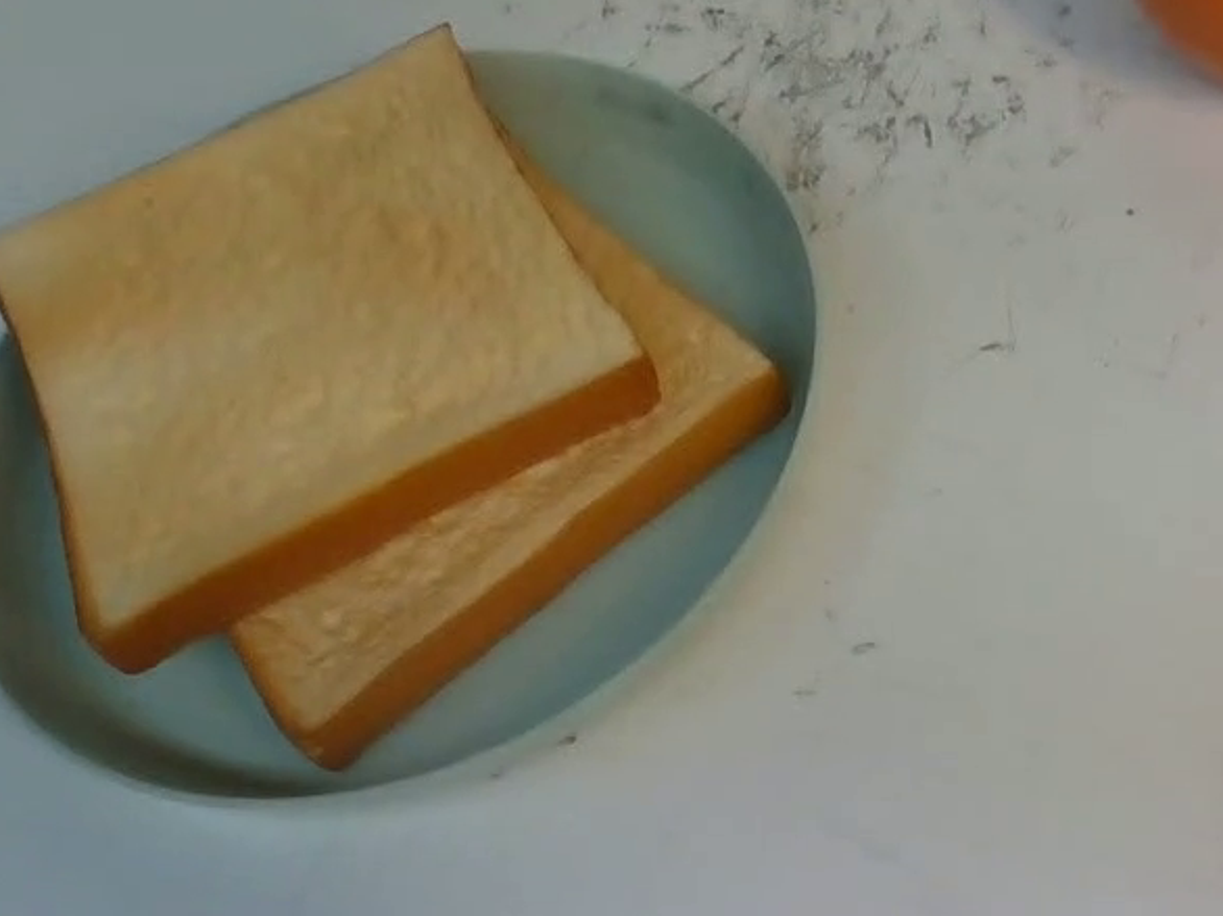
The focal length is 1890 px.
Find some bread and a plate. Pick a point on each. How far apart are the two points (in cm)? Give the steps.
Bread: pixel (316, 326), depth ≈ 37.6 cm
Plate: pixel (168, 722), depth ≈ 36.3 cm
Gap in the image plane ≈ 7.9 cm
Depth gap = 37.6 − 36.3 = 1.3 cm
Distance = √(gap in the image plane² + depth gap²) = √(7.9² + 1.3²) = 8.0 cm
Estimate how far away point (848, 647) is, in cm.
34.8
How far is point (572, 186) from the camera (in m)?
0.431
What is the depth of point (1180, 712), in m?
0.325
